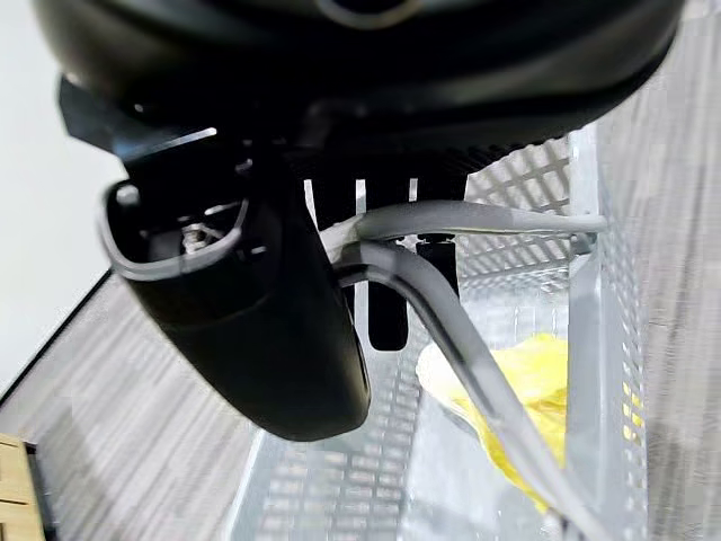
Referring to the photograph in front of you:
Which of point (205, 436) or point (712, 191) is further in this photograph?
point (205, 436)

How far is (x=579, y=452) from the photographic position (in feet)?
0.56

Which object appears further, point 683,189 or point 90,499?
point 90,499

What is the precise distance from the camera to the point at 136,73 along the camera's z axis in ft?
0.15

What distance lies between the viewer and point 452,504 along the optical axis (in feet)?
1.10

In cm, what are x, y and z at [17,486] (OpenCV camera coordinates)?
(-130.1, 78.1, 125.7)

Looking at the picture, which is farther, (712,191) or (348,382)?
(712,191)

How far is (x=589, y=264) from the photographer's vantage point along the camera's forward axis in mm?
184

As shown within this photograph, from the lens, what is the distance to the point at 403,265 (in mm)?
92

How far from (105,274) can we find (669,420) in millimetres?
2841

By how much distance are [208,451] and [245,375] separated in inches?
45.40

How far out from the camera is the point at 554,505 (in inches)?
4.94

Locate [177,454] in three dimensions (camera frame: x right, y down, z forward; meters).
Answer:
(-0.579, 0.553, 1.083)

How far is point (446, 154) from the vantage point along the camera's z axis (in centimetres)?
7.1

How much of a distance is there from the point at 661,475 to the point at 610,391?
483 mm

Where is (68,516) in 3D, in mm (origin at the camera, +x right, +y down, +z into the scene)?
(-1047, 848, 1200)

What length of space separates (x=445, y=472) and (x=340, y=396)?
33.3cm

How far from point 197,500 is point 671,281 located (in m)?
1.22

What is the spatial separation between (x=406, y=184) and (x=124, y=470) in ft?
5.03

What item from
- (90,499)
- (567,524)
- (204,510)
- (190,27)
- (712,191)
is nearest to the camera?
(190,27)

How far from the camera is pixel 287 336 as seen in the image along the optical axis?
6.3 centimetres

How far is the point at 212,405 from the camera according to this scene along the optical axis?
113.5cm

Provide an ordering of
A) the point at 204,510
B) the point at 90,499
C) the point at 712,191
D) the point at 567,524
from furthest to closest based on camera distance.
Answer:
1. the point at 90,499
2. the point at 204,510
3. the point at 712,191
4. the point at 567,524
